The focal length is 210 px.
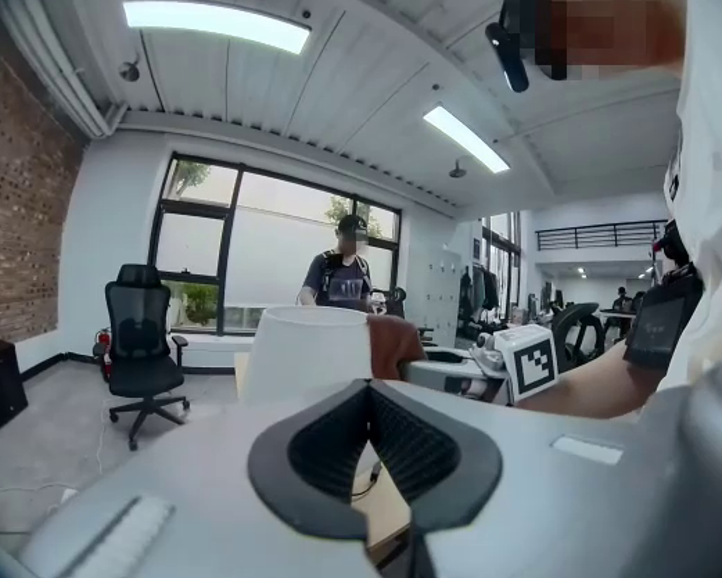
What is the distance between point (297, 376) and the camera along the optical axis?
17.9cm

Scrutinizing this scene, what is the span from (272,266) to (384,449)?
2.786m

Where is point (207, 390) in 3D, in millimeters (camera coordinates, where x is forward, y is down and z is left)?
(1719, 1028, 1527)

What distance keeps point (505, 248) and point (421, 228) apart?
2.324 meters

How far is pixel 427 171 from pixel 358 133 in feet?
3.937

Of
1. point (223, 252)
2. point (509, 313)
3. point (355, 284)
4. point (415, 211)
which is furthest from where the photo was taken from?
point (509, 313)

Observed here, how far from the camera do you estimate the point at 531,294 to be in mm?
3911

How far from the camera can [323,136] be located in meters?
2.146

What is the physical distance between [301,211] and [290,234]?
1.245 feet

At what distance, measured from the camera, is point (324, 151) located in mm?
2418

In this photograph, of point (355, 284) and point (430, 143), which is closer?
point (355, 284)

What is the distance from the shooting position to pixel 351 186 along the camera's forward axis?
9.352 feet

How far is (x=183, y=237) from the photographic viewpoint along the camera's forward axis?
6.641 feet

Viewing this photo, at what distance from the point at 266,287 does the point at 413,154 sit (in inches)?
101.86

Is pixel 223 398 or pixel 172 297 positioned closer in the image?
pixel 223 398

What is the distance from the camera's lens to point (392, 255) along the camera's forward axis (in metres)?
3.562

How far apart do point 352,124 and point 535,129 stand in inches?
77.67

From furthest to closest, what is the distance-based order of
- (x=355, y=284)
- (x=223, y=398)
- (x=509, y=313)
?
1. (x=509, y=313)
2. (x=223, y=398)
3. (x=355, y=284)

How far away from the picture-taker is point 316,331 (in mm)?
204

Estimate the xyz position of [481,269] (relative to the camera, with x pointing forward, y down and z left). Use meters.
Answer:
(3.766, -0.363, -2.384)

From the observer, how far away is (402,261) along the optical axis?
3446mm

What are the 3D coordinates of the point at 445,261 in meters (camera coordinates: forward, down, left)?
(3.138, -0.431, -1.338)

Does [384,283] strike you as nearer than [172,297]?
No
